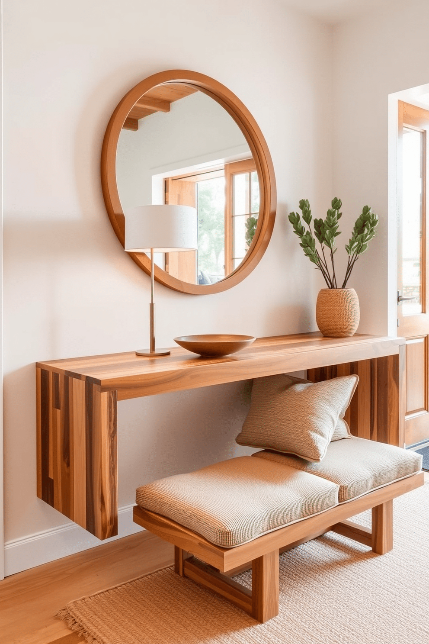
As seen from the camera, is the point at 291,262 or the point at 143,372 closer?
the point at 143,372

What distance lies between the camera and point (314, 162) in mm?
3125

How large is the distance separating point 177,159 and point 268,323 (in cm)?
97

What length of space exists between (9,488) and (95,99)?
1.52m

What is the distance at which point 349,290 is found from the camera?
9.29 feet

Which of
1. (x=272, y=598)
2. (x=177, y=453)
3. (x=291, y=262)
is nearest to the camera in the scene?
(x=272, y=598)

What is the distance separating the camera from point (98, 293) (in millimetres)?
2238

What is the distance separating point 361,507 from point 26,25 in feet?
6.90

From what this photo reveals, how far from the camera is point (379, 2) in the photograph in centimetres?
290

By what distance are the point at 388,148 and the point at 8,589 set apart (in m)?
2.70

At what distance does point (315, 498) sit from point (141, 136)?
62.3 inches

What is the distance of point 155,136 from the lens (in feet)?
7.79

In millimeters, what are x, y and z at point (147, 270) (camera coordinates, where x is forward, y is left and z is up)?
(2332, 283, 216)

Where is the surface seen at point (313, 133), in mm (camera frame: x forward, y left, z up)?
(3111, -555, 1061)

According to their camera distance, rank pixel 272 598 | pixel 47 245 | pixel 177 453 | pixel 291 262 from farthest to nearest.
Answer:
pixel 291 262, pixel 177 453, pixel 47 245, pixel 272 598

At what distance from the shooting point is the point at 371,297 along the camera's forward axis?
3.10 m

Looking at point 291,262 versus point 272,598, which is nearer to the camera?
point 272,598

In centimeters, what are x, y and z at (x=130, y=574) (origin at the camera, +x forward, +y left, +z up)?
(201, 31, -92)

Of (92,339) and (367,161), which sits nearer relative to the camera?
(92,339)

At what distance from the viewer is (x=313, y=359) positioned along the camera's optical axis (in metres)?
2.32

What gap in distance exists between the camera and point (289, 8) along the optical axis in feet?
9.63

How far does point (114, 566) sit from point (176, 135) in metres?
1.79

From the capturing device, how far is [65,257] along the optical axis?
6.99ft
